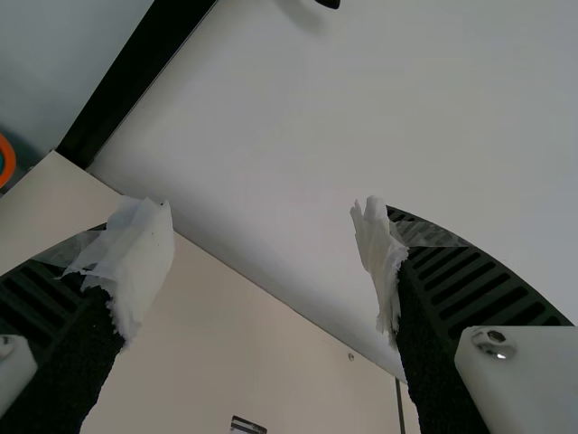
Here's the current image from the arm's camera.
1. Estimate the true distance between point (505, 75) and point (476, 161). (in mm) No need to be exact.
108 mm.
2. Along the viewing direction, how far away is point (322, 56)? (in mm) No need to be exact.
383 mm.
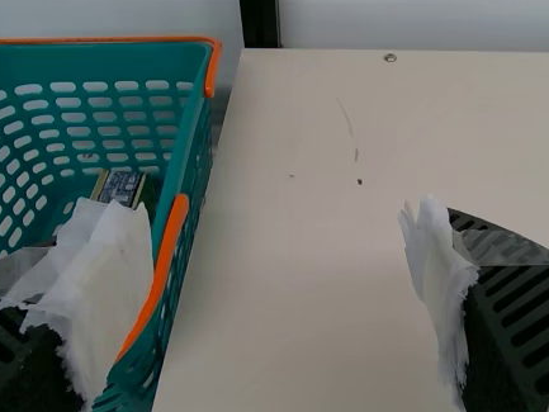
3. Estimate the true distance between point (195, 360) and the orange-rimmed teal plastic basket seen at (137, 64). (in mm) No need to be exact.
330 mm.
4. Along the viewing direction, how far away is the orange-rimmed teal plastic basket seen at (137, 64)? (in mm) No need to be exact.
526 mm.
